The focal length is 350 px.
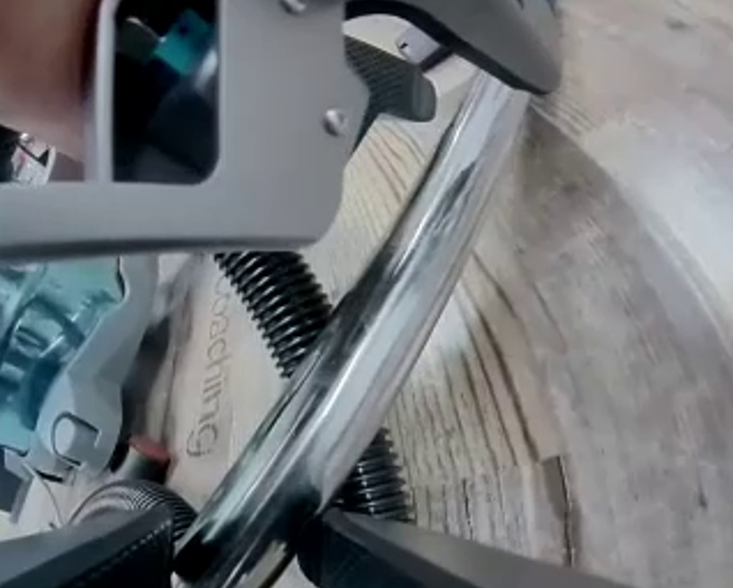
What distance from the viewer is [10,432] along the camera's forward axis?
0.205 m

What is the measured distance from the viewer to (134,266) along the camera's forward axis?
313mm

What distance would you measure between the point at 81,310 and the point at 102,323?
0.099 ft

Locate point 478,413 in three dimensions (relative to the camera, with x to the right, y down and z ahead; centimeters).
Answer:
(5.5, 5.4, 16.4)

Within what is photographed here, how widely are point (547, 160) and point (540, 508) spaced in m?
0.191

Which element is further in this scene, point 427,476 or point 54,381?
point 54,381

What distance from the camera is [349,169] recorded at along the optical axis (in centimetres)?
32.2

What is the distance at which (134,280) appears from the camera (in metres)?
0.306

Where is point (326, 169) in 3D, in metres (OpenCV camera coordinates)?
(-0.007, -0.024, 0.067)

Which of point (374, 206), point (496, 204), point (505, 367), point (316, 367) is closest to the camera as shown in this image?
point (316, 367)

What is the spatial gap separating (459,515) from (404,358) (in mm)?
94

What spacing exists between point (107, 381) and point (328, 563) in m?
0.279

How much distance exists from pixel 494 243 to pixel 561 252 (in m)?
0.037

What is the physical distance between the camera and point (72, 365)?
22.6cm

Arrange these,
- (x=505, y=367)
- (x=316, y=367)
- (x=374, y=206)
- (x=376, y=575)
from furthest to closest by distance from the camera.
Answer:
(x=374, y=206) → (x=505, y=367) → (x=316, y=367) → (x=376, y=575)

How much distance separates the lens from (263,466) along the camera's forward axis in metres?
0.080

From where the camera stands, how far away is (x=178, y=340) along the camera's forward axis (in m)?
0.340

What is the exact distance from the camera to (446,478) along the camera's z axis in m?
0.153

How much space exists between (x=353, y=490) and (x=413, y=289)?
64 mm

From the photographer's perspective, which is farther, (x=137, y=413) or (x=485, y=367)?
(x=137, y=413)

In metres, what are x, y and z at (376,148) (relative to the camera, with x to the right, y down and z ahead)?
(0.013, -0.130, 0.316)

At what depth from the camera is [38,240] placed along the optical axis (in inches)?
1.24

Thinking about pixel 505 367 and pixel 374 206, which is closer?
pixel 505 367
